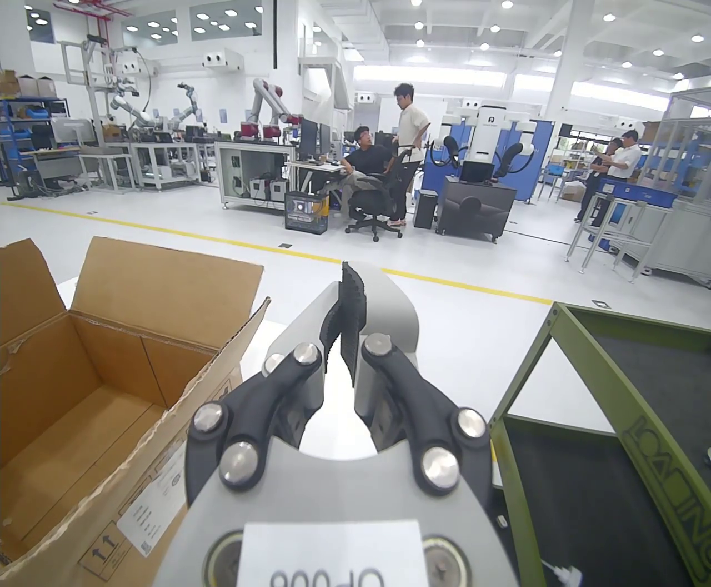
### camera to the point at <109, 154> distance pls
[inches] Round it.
158 inches, roughly.

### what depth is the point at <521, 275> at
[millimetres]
2556 millimetres, roughly.

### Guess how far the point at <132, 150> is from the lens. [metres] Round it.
Roughly 4.06 metres.

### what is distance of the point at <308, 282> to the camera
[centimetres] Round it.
About 209 centimetres.

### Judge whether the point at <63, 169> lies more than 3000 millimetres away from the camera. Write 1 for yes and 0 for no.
1

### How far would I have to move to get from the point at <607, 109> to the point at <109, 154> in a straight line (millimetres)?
Somewhere around 9984 millimetres.

